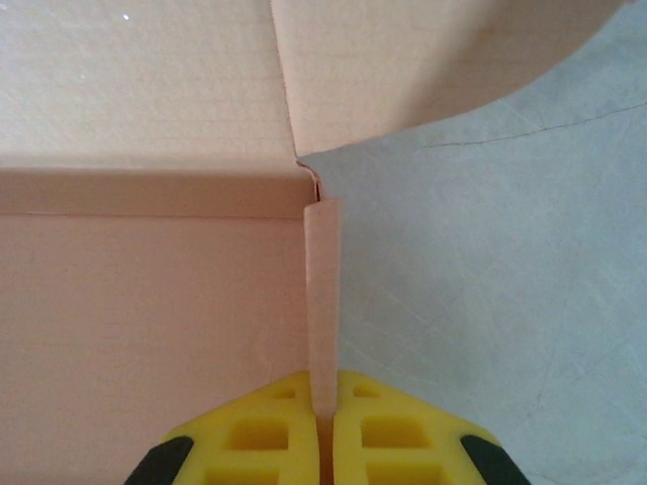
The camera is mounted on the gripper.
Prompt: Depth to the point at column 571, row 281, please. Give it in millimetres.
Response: 104 millimetres

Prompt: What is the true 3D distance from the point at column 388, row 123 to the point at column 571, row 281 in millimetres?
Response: 64 millimetres

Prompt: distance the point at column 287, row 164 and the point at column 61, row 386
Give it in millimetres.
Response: 96 millimetres

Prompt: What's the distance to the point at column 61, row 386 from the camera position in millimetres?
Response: 119 millimetres

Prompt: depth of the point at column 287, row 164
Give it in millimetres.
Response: 109 millimetres

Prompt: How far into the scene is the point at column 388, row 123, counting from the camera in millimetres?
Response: 106 millimetres

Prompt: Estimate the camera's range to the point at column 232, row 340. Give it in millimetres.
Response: 114 millimetres

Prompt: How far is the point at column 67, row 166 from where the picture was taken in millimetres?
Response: 114 millimetres

